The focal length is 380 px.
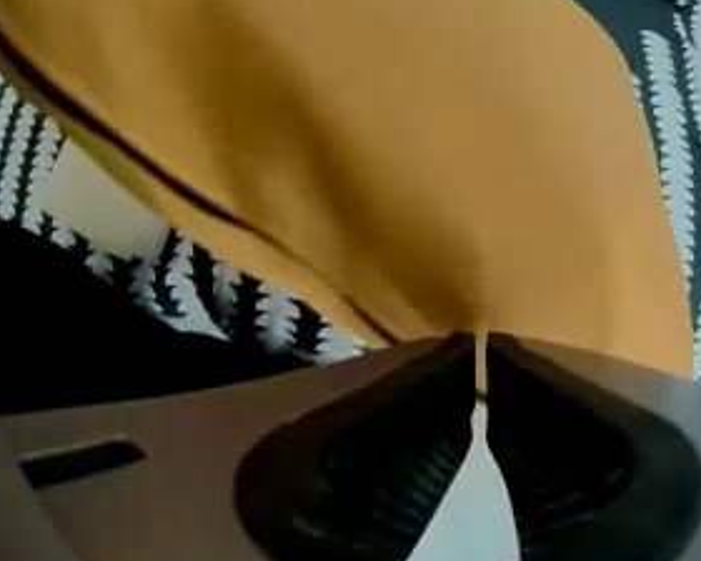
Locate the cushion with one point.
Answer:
[324, 58]

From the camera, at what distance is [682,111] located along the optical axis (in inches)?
11.86

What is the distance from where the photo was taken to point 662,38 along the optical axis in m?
0.313

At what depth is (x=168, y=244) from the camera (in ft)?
1.266

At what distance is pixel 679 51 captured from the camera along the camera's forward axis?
306 millimetres

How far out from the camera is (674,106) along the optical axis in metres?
0.304

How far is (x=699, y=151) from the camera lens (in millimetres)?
296

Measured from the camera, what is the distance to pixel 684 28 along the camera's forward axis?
1.014ft
